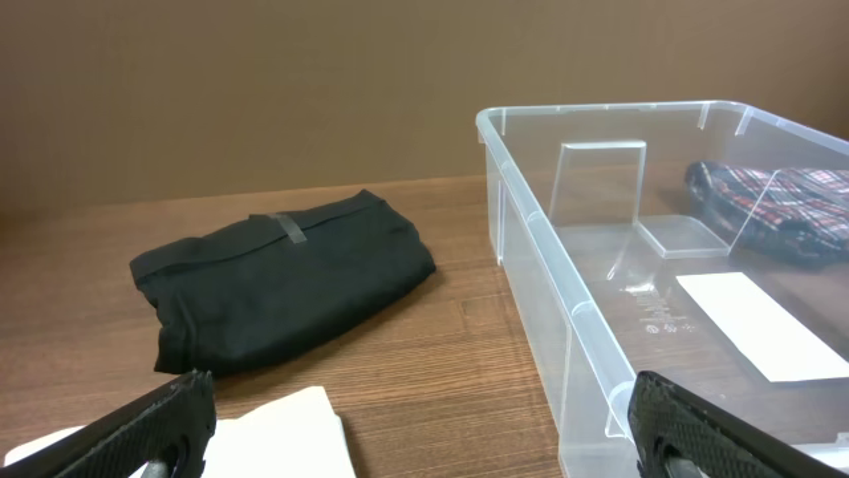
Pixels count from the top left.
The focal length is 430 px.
Input: Moving the container seen at (x=638, y=190) toward the black garment seen at (x=255, y=292): is that a move to the left or to the right in this view? Answer in JSON.
Output: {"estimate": "left"}
Input: If the robot picked up the container seen at (x=638, y=190), which way would it have to carry it in the image to reach the black garment seen at (x=255, y=292), down or up? Answer in JSON.
Output: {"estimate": "down"}
